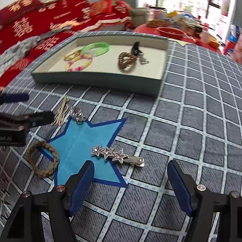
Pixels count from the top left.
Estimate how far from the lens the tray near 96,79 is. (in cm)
19.7 cm
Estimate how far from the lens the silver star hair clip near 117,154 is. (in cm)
14.0 cm
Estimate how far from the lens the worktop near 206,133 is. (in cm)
14.7 cm
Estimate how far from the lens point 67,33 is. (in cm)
94.7 cm
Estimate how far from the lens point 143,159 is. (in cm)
13.6 cm
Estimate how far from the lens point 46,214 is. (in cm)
10.3 cm
